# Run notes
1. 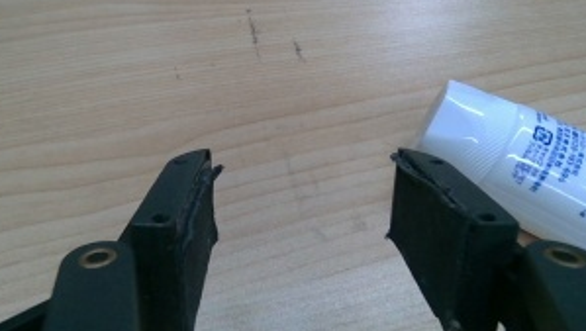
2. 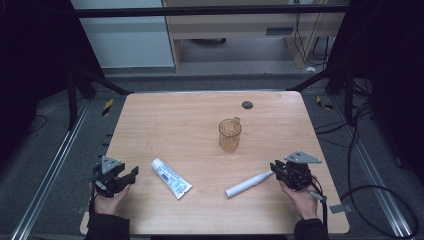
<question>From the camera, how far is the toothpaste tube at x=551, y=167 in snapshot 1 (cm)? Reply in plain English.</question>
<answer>Measured from the camera, the toothpaste tube at x=551, y=167 in snapshot 1 is 14.6cm away.</answer>
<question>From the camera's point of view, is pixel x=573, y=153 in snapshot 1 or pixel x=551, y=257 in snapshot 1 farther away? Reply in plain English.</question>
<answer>Between pixel x=551, y=257 in snapshot 1 and pixel x=573, y=153 in snapshot 1, the object deeper in the scene is pixel x=573, y=153 in snapshot 1.</answer>
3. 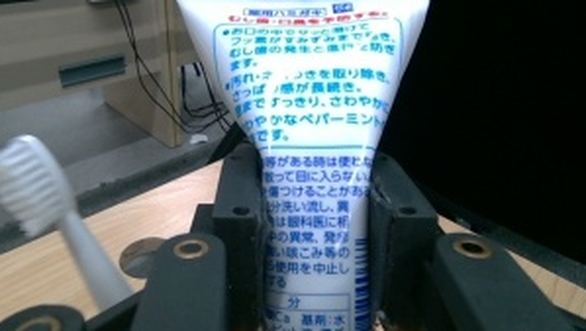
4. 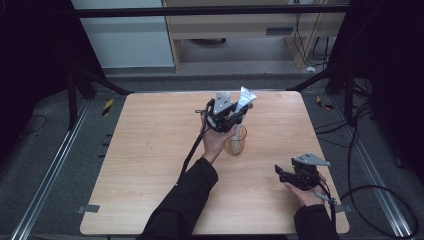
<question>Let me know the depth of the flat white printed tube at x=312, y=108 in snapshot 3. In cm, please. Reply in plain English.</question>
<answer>Along the camera's viewing axis, the flat white printed tube at x=312, y=108 in snapshot 3 is 9.2cm out.</answer>
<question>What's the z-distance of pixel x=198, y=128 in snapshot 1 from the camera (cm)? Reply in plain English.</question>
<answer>The depth at pixel x=198, y=128 in snapshot 1 is 19.3cm.</answer>
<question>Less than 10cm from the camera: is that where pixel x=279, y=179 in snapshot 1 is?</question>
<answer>no</answer>
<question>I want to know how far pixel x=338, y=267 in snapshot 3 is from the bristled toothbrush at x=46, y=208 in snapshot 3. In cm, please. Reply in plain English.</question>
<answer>Pixel x=338, y=267 in snapshot 3 and the bristled toothbrush at x=46, y=208 in snapshot 3 are 7.9cm apart.</answer>
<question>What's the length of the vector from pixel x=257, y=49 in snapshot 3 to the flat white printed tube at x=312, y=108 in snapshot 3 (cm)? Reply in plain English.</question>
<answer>The straight-line distance between pixel x=257, y=49 in snapshot 3 and the flat white printed tube at x=312, y=108 in snapshot 3 is 1.9cm.</answer>
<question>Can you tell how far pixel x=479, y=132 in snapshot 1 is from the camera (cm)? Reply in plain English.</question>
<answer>The distance from the camera to pixel x=479, y=132 in snapshot 1 is 15.1cm.</answer>
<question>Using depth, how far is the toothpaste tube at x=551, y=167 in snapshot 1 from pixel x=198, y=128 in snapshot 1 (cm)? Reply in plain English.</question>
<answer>Going straight from the toothpaste tube at x=551, y=167 in snapshot 1 to pixel x=198, y=128 in snapshot 1 covers 13.8cm.</answer>
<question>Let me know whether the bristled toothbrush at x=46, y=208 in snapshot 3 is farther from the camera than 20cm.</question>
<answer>no</answer>
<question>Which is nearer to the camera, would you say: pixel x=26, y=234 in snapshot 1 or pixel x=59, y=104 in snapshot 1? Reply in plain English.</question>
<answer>Between pixel x=26, y=234 in snapshot 1 and pixel x=59, y=104 in snapshot 1, the one more in the foreground is pixel x=26, y=234 in snapshot 1.</answer>
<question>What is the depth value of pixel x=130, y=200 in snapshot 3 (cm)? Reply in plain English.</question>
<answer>Pixel x=130, y=200 in snapshot 3 has a depth from the camera of 42.2cm.</answer>
